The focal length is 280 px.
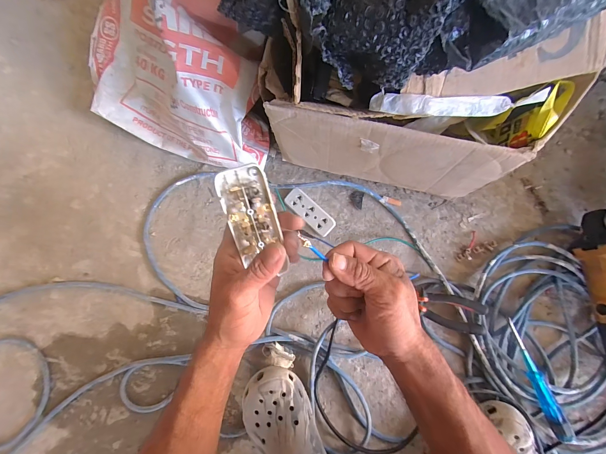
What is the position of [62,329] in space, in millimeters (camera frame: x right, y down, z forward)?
(-471, 201, 539)

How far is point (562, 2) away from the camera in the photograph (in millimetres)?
249

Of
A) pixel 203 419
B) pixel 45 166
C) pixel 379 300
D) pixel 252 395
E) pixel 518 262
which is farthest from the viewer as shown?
pixel 45 166

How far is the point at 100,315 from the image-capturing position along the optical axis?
0.540 metres

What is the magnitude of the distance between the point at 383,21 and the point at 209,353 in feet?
1.100

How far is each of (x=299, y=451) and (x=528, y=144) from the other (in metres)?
0.547

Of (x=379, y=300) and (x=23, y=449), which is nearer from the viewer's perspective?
(x=379, y=300)

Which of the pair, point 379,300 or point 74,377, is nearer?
point 379,300

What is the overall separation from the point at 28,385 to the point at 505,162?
2.905 ft

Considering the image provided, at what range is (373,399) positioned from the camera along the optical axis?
504mm

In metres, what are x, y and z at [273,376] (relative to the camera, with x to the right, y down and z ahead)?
(-0.050, 0.250, 0.459)

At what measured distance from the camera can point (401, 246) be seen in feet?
1.761

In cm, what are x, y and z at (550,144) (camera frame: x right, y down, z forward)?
(49.9, -16.7, 55.4)

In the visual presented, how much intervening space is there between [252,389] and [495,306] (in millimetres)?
463

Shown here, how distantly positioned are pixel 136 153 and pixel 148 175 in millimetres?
55

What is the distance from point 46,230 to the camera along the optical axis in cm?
55.9

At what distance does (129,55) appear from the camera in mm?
516

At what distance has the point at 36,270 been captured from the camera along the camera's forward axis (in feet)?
1.816

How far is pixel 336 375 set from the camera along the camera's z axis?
50.7 centimetres

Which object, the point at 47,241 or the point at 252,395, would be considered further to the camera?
the point at 47,241

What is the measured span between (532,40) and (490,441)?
36.8 cm

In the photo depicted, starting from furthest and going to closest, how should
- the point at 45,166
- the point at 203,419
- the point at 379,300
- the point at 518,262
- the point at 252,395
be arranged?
the point at 45,166
the point at 518,262
the point at 252,395
the point at 203,419
the point at 379,300

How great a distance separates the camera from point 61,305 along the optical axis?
0.541 metres
